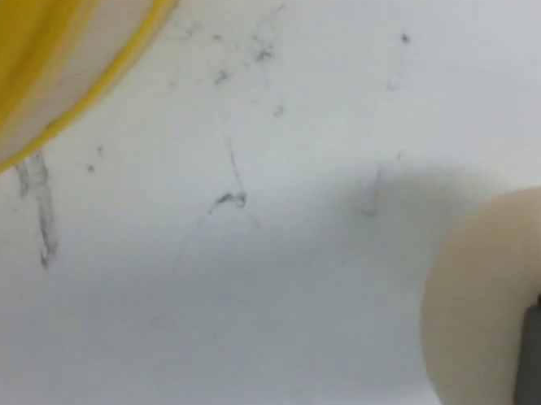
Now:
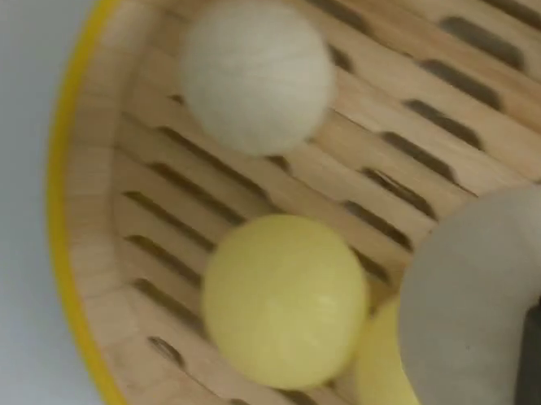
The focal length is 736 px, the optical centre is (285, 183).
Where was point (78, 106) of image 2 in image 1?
out of view
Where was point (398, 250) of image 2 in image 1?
out of view
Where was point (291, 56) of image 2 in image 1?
out of view
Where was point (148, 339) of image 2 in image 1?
out of view
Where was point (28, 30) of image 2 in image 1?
out of view
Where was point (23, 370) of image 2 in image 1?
out of view
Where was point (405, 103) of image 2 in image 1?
out of view
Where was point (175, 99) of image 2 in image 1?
out of view
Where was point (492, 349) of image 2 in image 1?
moved
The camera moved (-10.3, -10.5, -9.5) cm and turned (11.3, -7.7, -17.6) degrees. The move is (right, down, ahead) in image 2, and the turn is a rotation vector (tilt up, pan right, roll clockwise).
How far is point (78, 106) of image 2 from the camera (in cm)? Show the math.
Match in image 1: out of view, so can't triangulate
Depth by eye: about 25.3 cm
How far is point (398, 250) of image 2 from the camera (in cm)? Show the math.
Match in image 1: out of view, so can't triangulate
Depth by eye: about 25.3 cm
